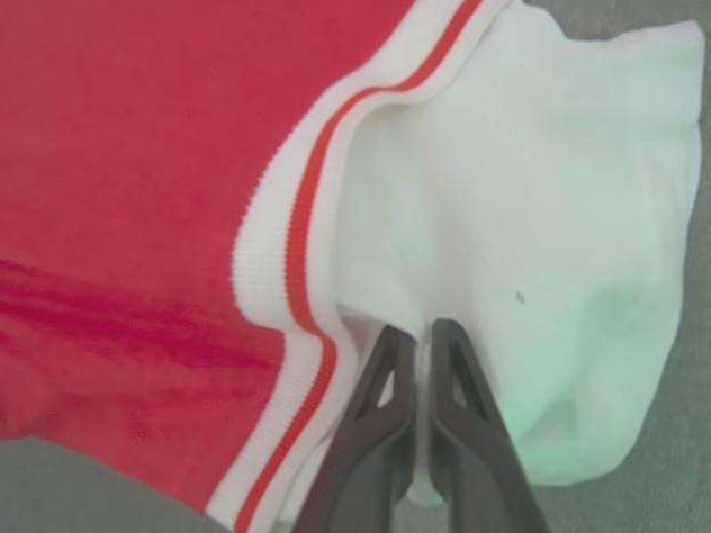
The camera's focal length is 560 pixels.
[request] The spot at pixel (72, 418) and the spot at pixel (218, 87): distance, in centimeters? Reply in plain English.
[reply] A straight line from the spot at pixel (72, 418) to the spot at pixel (218, 87) would be 7.6 centimeters long.
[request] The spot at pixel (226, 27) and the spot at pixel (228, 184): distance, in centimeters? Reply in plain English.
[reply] A straight line from the spot at pixel (226, 27) to the spot at pixel (228, 184) would be 3.7 centimeters long.
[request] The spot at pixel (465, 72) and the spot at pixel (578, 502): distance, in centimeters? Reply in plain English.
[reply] A straight line from the spot at pixel (465, 72) to the spot at pixel (578, 502) would be 10.8 centimeters long.
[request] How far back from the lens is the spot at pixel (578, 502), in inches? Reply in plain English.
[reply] Relative to the camera, the spot at pixel (578, 502) sits at a depth of 5.4 inches.
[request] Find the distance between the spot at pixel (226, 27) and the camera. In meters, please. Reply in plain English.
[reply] The spot at pixel (226, 27) lies at roughly 0.120 meters from the camera.
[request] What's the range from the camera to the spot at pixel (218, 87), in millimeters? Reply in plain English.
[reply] The spot at pixel (218, 87) sits 117 millimeters from the camera.
